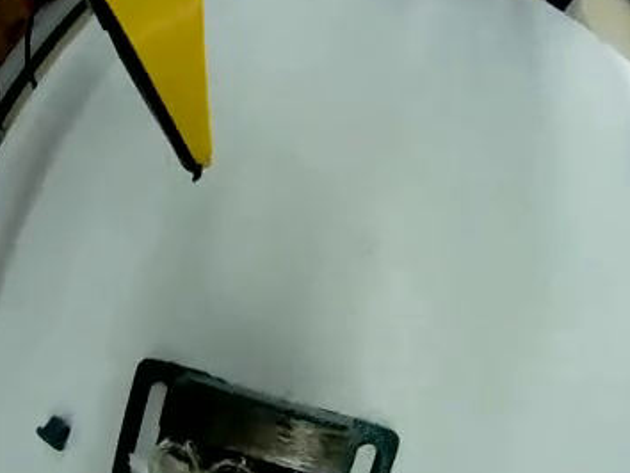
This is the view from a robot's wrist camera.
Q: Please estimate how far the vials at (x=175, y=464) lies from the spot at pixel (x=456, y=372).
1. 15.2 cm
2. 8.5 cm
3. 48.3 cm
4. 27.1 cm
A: 1
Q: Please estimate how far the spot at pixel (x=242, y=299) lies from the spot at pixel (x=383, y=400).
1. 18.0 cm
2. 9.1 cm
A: 2
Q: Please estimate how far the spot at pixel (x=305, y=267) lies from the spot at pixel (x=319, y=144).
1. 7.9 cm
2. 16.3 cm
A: 1
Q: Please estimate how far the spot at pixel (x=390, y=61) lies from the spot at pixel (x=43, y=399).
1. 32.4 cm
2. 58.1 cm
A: 1
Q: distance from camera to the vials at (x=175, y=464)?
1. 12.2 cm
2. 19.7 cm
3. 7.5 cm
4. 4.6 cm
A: 1
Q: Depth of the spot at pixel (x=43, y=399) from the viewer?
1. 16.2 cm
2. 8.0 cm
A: 1
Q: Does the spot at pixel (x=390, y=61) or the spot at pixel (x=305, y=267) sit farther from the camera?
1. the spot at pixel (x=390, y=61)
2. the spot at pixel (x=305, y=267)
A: 1
